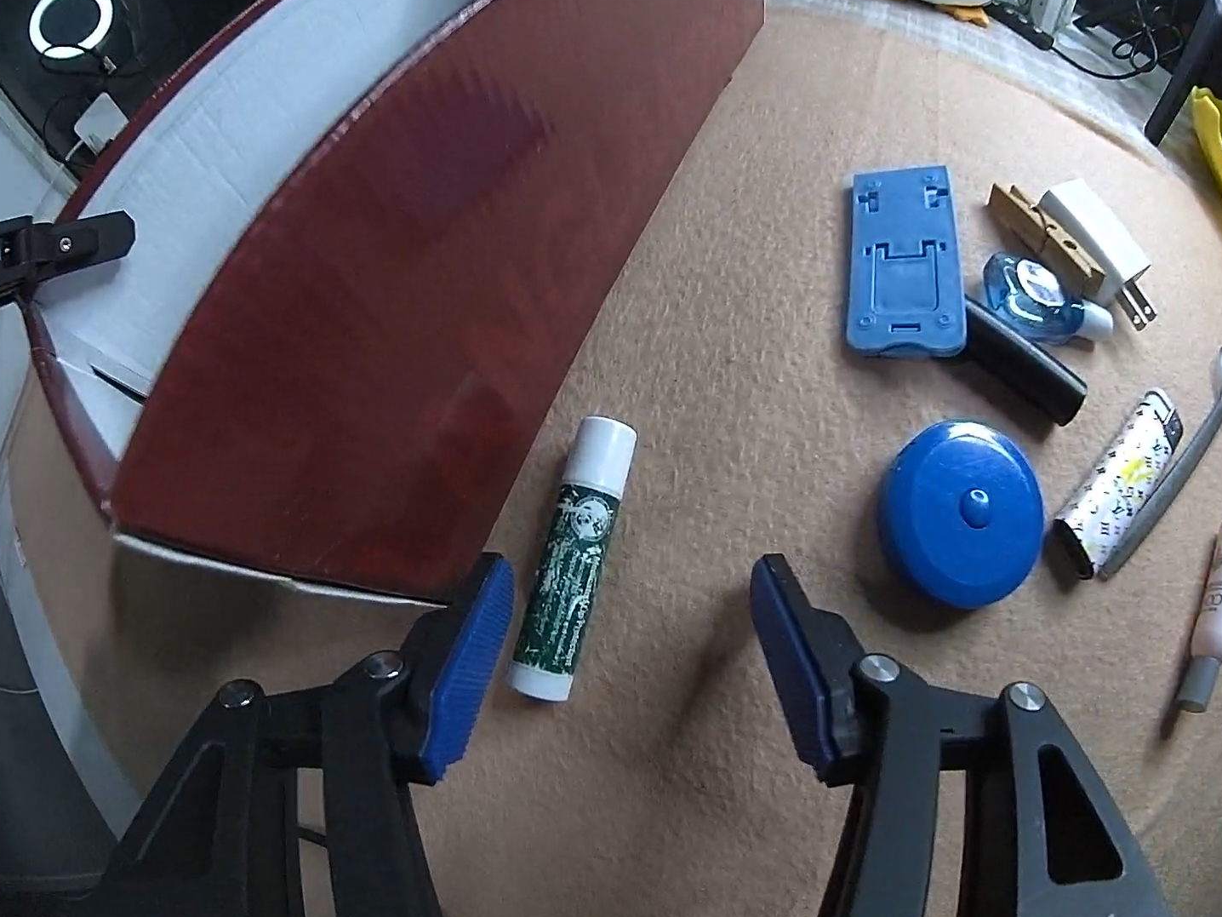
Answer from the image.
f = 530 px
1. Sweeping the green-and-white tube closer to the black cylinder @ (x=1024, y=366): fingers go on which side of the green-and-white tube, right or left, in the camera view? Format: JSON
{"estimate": "left"}
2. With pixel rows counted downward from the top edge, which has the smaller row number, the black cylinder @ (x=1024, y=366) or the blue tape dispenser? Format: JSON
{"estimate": "the black cylinder"}
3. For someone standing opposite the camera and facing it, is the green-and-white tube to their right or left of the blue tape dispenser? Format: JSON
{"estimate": "right"}
